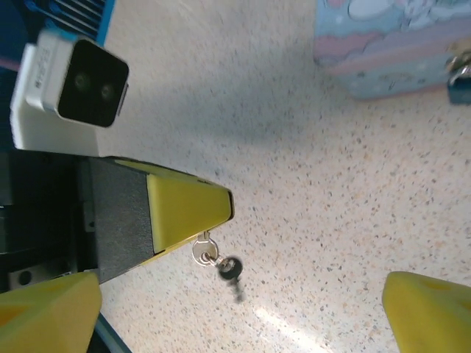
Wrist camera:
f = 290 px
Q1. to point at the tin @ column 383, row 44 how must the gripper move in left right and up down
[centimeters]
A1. right by 8.6, up by 6.9

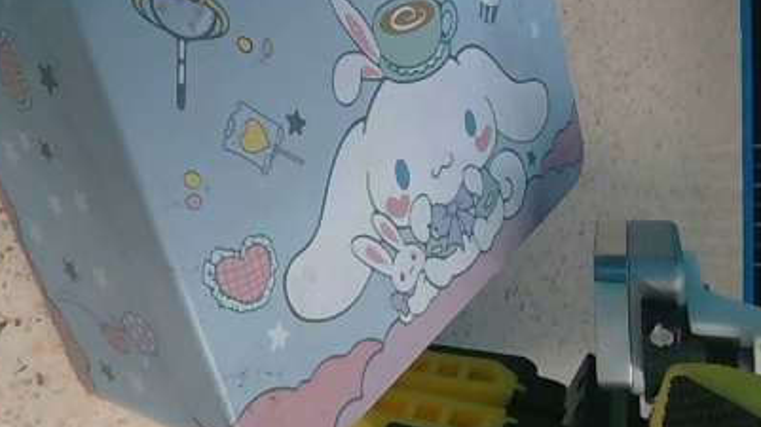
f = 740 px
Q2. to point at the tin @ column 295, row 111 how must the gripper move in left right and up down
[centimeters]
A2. right by 0.2, up by 0.2

